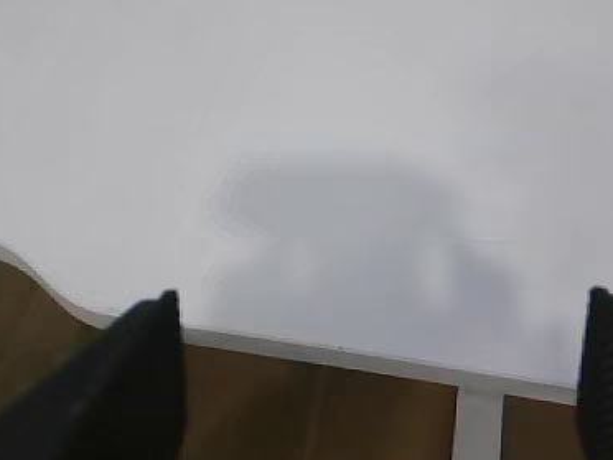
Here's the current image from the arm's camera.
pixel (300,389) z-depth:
50.4 in
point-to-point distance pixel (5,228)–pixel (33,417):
12.9 in
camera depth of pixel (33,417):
3.5 in
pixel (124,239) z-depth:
15.5 in
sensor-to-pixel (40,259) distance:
15.3 in
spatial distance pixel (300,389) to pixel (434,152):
35.8 in
